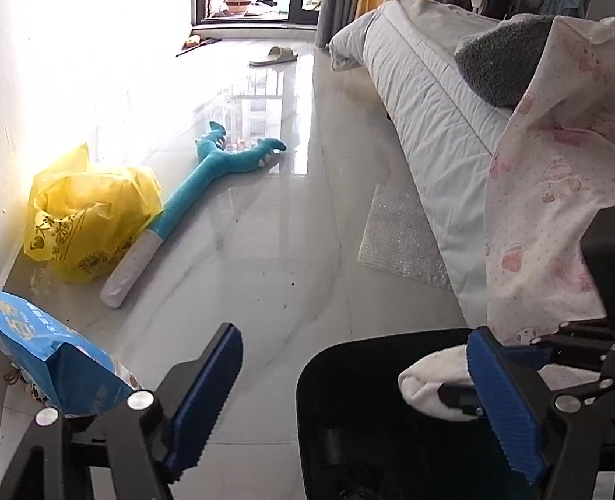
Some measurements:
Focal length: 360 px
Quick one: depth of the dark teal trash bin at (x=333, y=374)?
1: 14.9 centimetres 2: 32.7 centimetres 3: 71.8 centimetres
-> 2
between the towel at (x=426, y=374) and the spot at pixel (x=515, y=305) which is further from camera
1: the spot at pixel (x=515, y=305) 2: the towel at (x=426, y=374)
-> 1
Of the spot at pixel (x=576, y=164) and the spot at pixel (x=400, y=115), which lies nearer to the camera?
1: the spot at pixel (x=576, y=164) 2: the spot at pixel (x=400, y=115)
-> 1
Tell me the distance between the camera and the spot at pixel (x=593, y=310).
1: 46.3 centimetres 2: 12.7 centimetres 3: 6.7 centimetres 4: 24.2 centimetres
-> 4
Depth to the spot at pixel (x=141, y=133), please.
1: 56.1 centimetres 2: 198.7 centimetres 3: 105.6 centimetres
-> 3
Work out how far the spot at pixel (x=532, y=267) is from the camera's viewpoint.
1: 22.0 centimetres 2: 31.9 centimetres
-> 2
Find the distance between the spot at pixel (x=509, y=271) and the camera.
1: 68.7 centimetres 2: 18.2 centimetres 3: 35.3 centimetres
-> 3
